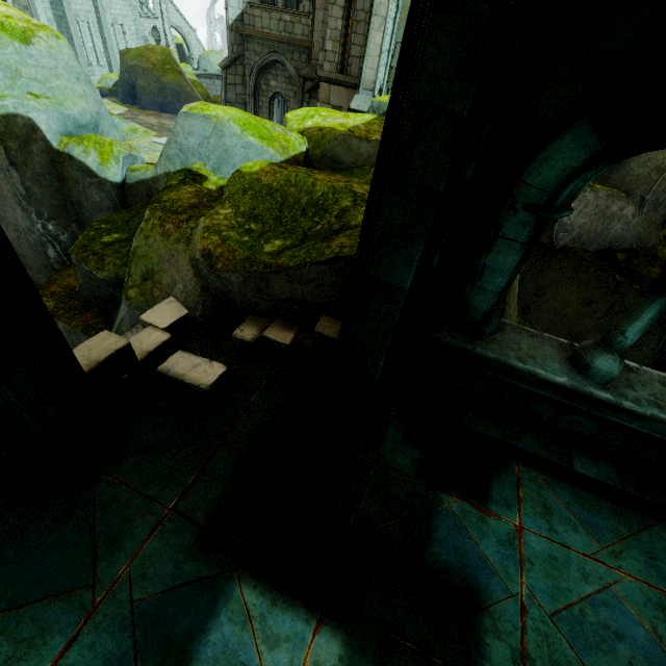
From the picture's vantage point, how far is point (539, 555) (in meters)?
2.67

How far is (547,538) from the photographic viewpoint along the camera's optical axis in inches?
109

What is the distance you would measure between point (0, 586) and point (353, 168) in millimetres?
7346

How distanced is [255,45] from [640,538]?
18.5 m

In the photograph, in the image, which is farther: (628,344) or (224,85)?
(224,85)

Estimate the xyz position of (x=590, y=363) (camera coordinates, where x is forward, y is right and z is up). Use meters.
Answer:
(2.79, 2.16, -0.26)

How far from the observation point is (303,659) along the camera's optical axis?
2.05m

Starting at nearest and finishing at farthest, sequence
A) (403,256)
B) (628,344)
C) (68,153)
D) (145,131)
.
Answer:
1. (403,256)
2. (628,344)
3. (68,153)
4. (145,131)

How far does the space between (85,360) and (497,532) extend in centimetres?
379

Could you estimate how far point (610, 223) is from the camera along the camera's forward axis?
24.2 ft

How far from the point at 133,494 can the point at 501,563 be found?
2912 millimetres

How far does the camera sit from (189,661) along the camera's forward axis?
1.98 metres

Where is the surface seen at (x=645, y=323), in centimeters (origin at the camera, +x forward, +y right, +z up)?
(250, 235, 7)

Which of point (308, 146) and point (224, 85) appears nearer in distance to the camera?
point (308, 146)

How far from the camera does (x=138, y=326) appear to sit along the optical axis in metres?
3.92

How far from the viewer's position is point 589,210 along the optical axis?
7.14 meters

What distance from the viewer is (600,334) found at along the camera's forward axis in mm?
7543

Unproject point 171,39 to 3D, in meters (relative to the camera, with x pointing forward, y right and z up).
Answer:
(39.28, -19.09, 34.68)

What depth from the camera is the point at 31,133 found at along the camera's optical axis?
527 cm

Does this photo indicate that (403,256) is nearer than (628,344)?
Yes

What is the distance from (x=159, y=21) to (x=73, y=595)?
54.4 metres

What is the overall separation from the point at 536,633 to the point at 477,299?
2.43 metres

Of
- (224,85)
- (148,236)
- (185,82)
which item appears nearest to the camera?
(148,236)
